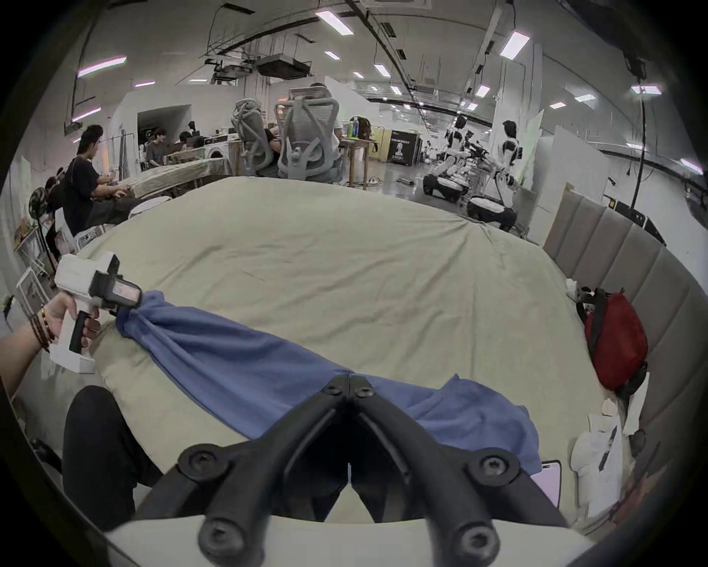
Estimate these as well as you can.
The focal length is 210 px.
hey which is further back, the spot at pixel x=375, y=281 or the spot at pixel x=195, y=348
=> The more distant is the spot at pixel x=375, y=281.
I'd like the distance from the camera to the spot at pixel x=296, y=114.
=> 110.6 cm or so.
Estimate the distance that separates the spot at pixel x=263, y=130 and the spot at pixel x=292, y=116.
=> It's about 49.7 cm.
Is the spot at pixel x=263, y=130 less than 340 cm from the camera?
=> Yes.
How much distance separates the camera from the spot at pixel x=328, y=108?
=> 109.0 cm.
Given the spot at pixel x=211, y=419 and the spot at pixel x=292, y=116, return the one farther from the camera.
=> The spot at pixel x=292, y=116, by depth.
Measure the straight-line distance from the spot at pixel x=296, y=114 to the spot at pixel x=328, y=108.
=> I get 22.3 cm.
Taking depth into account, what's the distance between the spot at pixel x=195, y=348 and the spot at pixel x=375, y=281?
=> Straight line: 32.3 cm.
